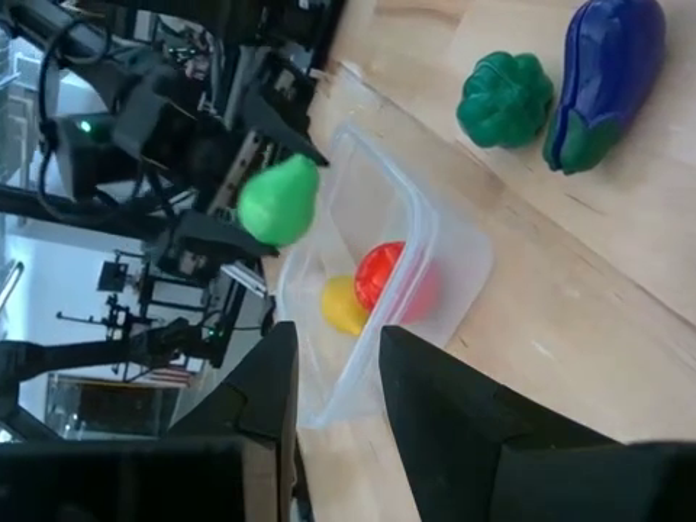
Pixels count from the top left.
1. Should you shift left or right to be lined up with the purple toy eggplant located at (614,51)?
Pretty sure it's right.
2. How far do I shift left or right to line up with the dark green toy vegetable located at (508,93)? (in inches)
It's 4.0 inches to the right.
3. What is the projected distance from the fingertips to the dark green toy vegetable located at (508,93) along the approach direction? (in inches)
Roughly 6.1 inches ahead of the tips.
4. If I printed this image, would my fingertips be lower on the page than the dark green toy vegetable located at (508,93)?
Yes.
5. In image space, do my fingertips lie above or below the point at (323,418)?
The fingertips appear above the point at (323,418) in the shot.
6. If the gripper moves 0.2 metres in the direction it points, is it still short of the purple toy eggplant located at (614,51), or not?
no
